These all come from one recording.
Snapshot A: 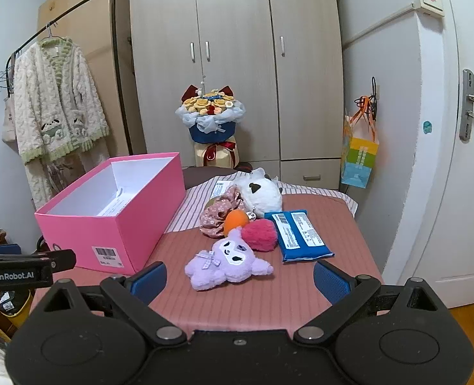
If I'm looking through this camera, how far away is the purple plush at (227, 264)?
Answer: 31.3 centimetres
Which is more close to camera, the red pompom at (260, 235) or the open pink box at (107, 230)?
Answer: the open pink box
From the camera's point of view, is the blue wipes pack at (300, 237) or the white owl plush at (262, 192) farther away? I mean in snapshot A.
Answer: the white owl plush
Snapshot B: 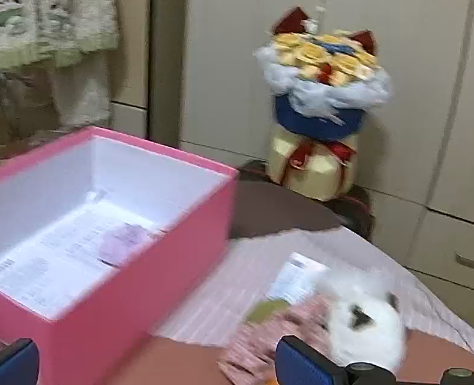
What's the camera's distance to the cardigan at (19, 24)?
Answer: 98.9 centimetres
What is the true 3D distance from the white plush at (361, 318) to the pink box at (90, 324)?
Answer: 22.5 centimetres
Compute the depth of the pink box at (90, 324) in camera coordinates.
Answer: 29.4 centimetres
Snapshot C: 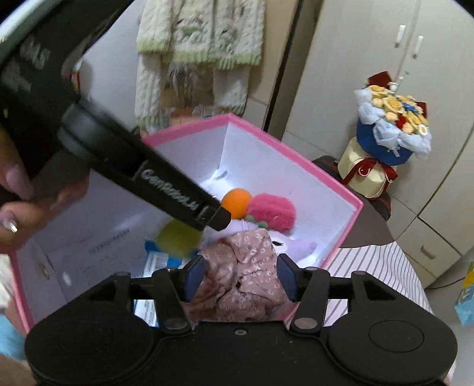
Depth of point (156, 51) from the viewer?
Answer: 61.7 centimetres
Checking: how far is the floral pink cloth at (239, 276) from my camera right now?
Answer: 18.6 centimetres
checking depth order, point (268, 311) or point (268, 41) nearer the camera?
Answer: point (268, 311)
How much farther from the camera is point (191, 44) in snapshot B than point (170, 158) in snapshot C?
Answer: 89.4 centimetres
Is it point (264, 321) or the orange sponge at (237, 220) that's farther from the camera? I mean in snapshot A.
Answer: the orange sponge at (237, 220)
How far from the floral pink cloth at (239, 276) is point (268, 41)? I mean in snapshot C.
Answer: 109.7 centimetres
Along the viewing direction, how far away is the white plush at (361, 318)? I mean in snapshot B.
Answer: 36.8 centimetres
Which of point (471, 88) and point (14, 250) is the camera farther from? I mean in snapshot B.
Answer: point (471, 88)
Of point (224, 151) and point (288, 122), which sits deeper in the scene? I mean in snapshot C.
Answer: point (288, 122)
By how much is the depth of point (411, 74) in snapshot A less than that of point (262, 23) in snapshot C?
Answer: 22.9 centimetres
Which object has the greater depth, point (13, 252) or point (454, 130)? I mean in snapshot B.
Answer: point (454, 130)
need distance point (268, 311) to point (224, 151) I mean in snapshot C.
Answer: 23.0 centimetres
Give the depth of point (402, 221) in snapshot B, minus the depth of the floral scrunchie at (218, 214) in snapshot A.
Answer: 72.4 centimetres
